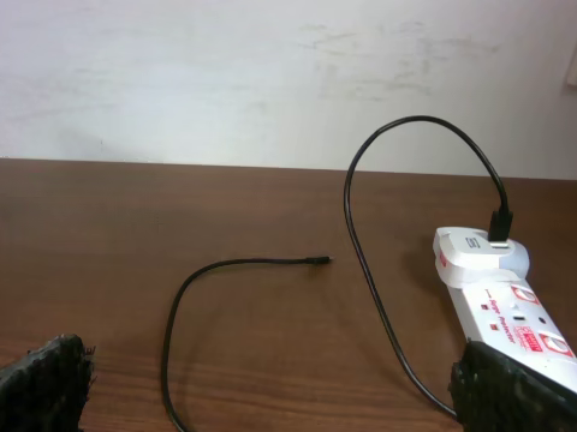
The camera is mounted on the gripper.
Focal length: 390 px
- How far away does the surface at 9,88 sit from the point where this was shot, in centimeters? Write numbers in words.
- Fifty-nine centimetres.
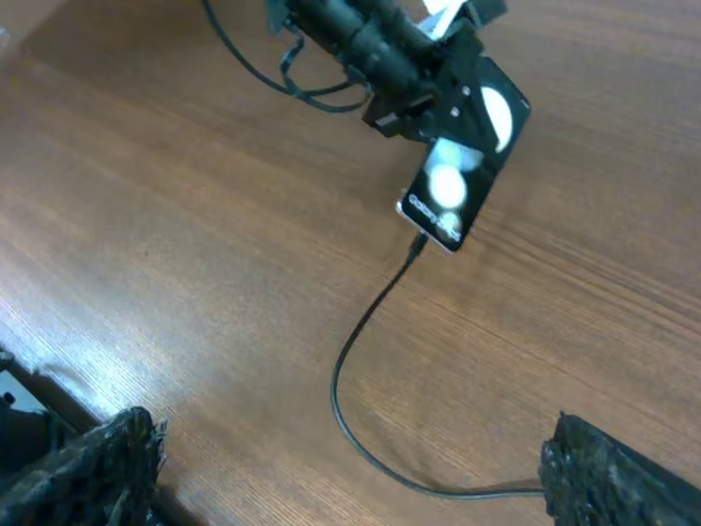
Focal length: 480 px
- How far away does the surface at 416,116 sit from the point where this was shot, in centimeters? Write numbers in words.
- Thirty-seven centimetres.
